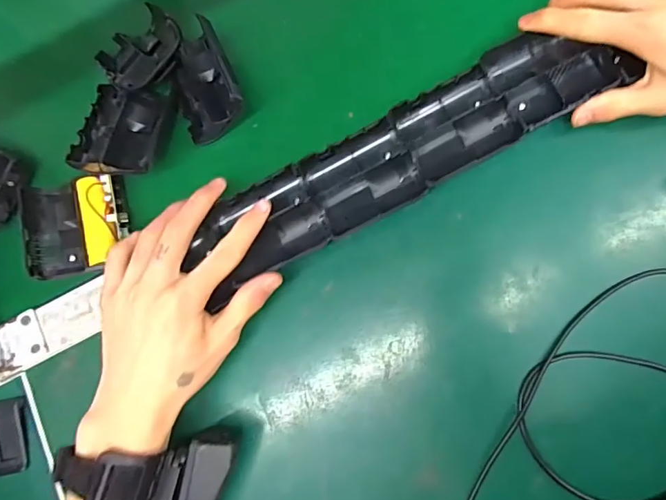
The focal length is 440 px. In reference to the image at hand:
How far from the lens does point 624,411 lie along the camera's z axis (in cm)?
29.7

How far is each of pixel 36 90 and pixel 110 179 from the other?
162 mm

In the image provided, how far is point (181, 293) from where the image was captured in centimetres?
31.0

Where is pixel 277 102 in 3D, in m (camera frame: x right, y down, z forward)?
(-0.046, -0.130, 0.392)

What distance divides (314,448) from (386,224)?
17.3 centimetres

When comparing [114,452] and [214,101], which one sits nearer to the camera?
[114,452]

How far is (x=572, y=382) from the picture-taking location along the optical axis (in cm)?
30.7

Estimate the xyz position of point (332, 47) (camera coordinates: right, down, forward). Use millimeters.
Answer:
(1, -186, 398)

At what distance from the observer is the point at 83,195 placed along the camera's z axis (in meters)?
0.38

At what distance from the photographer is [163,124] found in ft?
1.28

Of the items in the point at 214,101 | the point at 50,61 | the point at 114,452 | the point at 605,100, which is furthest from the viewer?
the point at 50,61

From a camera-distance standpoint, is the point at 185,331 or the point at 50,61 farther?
the point at 50,61

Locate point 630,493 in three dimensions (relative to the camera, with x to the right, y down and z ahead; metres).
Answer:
(0.201, 0.163, 0.285)

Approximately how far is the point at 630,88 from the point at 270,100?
0.935 ft

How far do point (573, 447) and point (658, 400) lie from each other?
0.07 m

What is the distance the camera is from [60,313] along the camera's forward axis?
407 mm

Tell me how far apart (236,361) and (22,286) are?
23.9 cm

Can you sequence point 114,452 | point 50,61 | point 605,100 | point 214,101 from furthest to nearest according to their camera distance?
point 50,61, point 214,101, point 114,452, point 605,100

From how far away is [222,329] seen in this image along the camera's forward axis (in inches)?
13.02

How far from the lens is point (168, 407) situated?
0.32 m

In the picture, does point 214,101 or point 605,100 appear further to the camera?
point 214,101

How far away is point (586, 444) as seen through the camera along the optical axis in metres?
0.30

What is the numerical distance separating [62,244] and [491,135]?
35.2 cm
